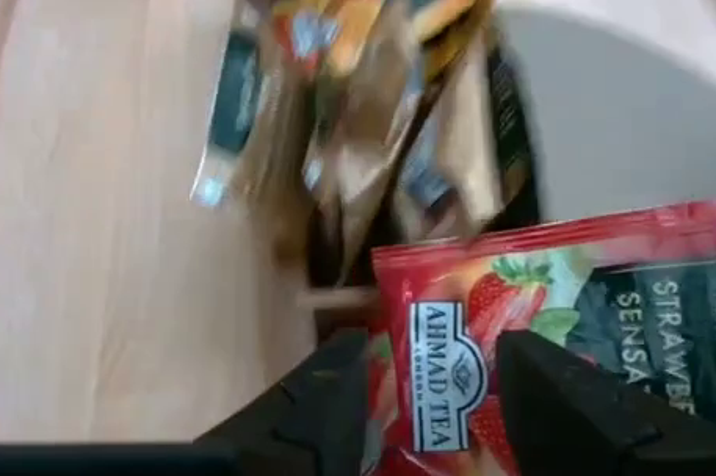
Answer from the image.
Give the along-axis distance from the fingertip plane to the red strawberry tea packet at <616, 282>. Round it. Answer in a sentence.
The fingertips would come level with the red strawberry tea packet at <616, 282> after a forward move of 0.01 m.
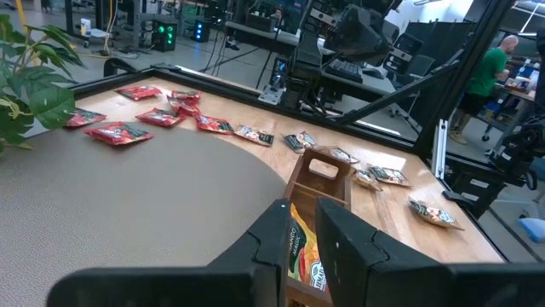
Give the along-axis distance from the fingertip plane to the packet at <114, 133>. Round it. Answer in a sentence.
The fingertips would come level with the packet at <114, 133> after a forward move of 0.29 m.
